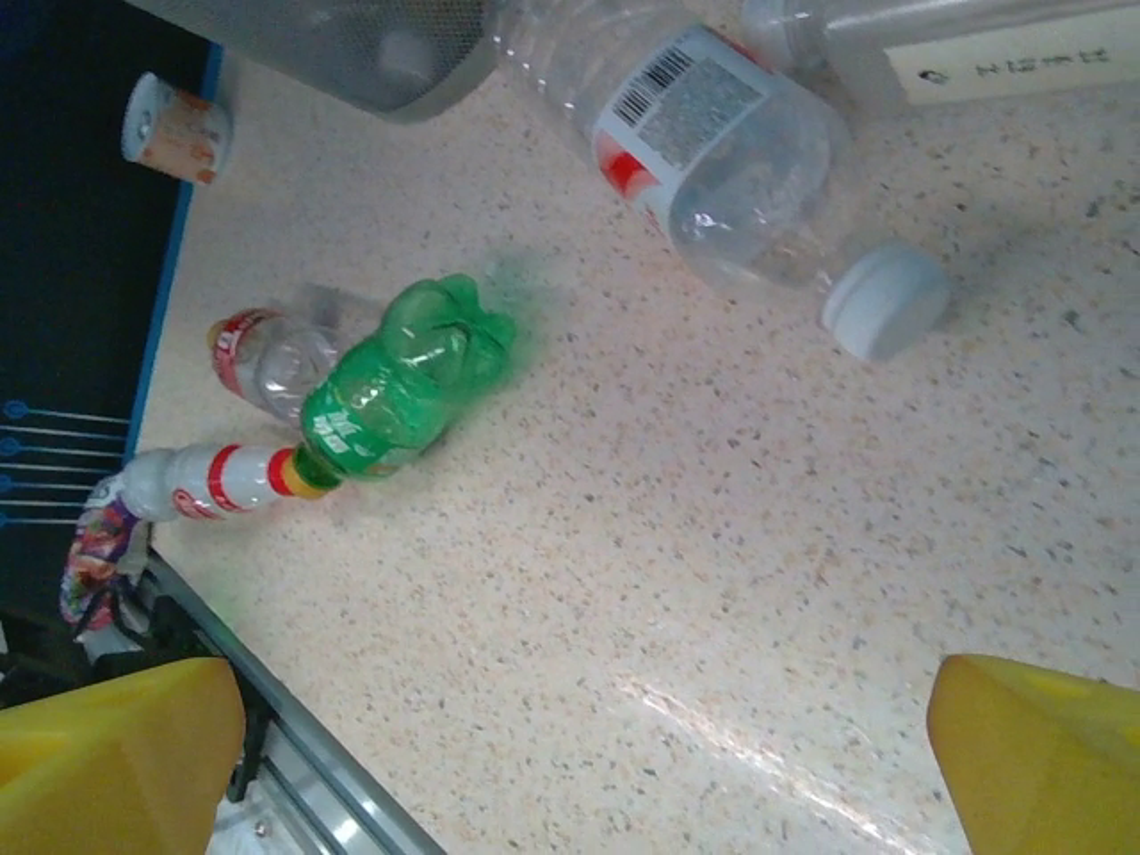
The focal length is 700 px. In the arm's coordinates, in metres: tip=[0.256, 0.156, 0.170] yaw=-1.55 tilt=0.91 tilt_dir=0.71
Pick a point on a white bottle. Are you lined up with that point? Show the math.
White bottle: pixel (200, 481)
Going straight down, the gripper lands at: (911, 623)
Error right in the picture ≈ -0.413 m
Error up in the picture ≈ 0.078 m
Picture right, in the arm's axes = (cos(yaw), sin(yaw)) = (cos(-1.55), sin(-1.55)) = (0.021, -1.000)
Picture up, in the arm's axes = (-sin(yaw), cos(yaw)) = (1.000, 0.021)
Move = error right × picture right + error up × picture up = -0.413 × (0.021, -1.000) + 0.078 × (1.000, 0.021) = (0.069, 0.415) m
Goal = tip + move = (0.256, 0.156) + (0.069, 0.415) = (0.325, 0.571) m
Length of the move = √(0.069² + 0.415²) = 0.421 m
Lined up (within 0.02 m)? 0.421 ≥ 0.02, so no
